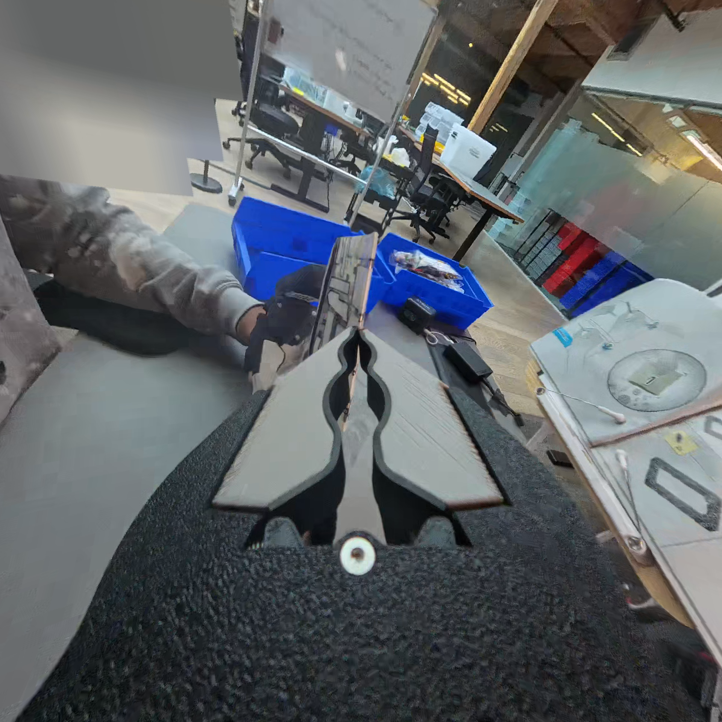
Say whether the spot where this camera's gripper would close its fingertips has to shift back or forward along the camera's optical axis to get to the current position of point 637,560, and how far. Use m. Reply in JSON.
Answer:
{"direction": "forward", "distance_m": 0.145}

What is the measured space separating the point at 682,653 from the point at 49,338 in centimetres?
79.1

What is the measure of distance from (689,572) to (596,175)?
5.71m

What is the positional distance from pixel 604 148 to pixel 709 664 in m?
5.92

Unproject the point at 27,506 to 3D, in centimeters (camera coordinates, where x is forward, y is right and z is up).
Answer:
(25.3, -27.8, -12.2)

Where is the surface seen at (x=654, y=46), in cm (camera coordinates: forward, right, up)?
(382.5, 370.6, 397.7)

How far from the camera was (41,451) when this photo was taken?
0.28m

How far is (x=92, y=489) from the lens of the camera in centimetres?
27.8

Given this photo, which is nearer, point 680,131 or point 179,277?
point 179,277

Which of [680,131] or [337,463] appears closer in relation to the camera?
[337,463]

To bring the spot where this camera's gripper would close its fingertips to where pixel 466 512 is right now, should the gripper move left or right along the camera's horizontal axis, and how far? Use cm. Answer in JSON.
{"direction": "right", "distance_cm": 2.2}

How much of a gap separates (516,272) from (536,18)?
10.385 ft

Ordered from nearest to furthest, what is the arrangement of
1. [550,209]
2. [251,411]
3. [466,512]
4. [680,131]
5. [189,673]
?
[189,673] < [466,512] < [251,411] < [680,131] < [550,209]

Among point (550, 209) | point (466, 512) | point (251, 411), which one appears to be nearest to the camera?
point (466, 512)

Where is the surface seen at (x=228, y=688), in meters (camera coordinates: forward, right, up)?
(0.039, -0.017, -0.042)

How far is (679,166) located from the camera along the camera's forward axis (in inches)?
132.73

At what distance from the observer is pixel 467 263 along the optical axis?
4.04m

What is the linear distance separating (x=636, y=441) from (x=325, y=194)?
377.0 cm

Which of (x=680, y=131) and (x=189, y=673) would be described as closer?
(x=189, y=673)

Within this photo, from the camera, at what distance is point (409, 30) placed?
185.5 cm

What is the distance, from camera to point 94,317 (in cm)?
37.9

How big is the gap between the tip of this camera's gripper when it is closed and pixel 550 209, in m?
6.17

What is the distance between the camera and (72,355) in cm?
35.3

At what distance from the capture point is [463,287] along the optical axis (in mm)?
914

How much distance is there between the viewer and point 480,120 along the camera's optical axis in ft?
14.95

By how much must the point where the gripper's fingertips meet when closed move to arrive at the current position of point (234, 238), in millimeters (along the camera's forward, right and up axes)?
(468, -259, 237)

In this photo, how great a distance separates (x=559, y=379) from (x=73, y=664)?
50.3cm
